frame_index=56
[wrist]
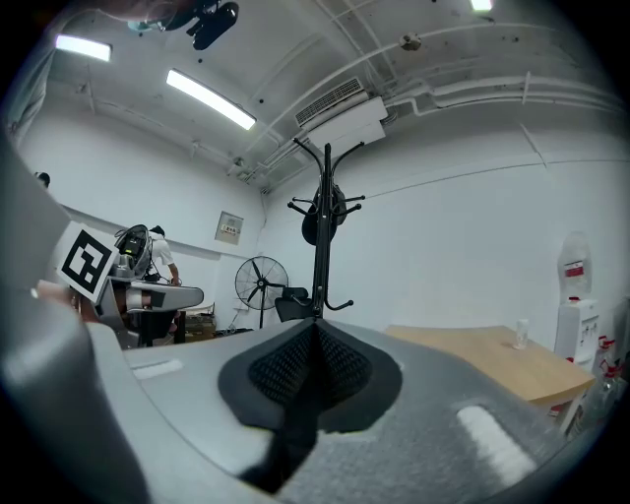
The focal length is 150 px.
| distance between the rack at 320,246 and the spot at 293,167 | 8.3 ft |
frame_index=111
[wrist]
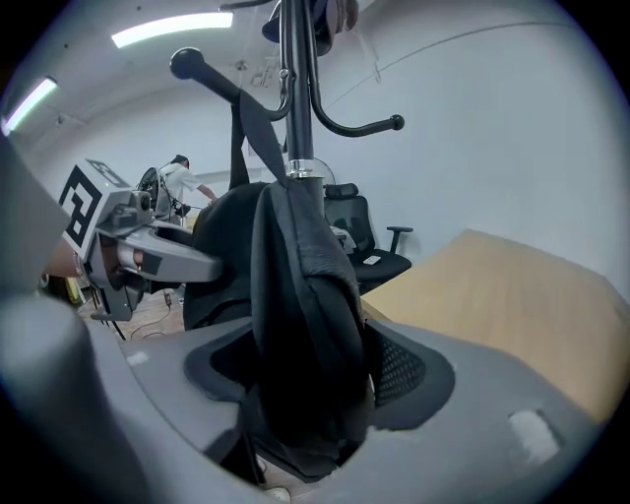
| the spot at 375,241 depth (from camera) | 4.7 ft |
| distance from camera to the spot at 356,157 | 4.4 ft |
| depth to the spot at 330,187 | 4.6 ft |
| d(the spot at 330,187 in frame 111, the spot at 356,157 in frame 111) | 1.4 ft |
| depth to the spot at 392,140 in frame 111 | 3.2 ft |
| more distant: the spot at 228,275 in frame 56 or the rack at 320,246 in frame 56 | The spot at 228,275 in frame 56 |
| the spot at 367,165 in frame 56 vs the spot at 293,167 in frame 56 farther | The spot at 293,167 in frame 56 |
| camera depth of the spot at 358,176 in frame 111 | 4.6 ft |
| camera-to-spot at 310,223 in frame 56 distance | 1.8 ft |
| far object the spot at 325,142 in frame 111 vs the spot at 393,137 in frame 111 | The spot at 325,142 in frame 111 |
